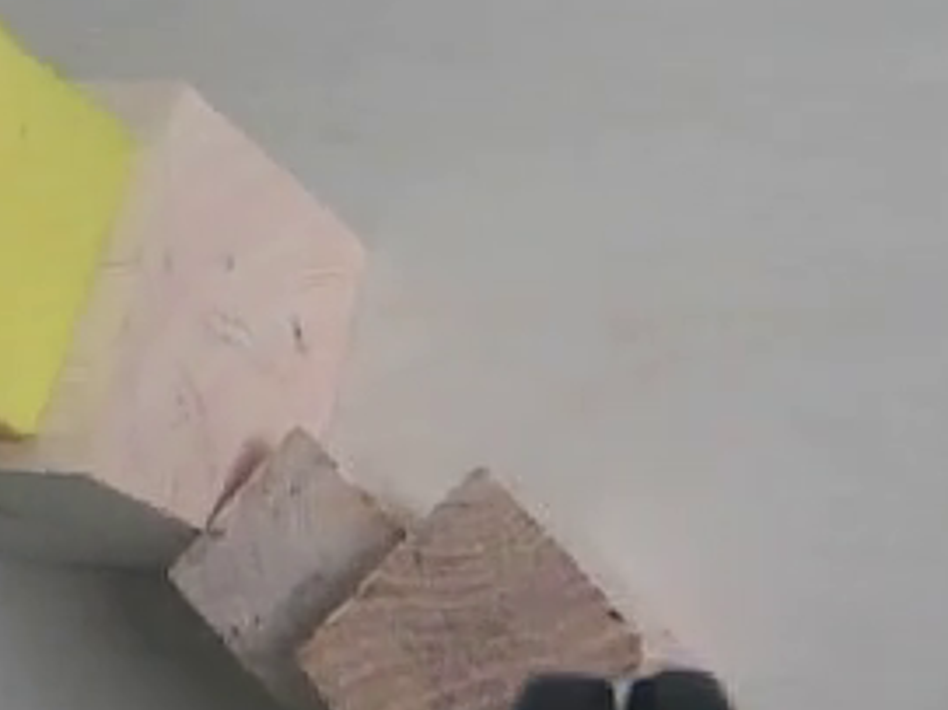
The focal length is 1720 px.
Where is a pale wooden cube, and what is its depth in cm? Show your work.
Pixel: (292, 547)
Endpoints: (232, 644), (371, 497)
Apparent span = √((371 - 232)² + (644 - 497)²) = 202 px
Actual span ≈ 3.8 cm
Depth = focal length · actual span / apparent span = 1720 · 3.8 / 202 = 32.4 cm
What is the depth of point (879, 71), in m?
0.37
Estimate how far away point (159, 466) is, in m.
0.32
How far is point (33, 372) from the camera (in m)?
0.31
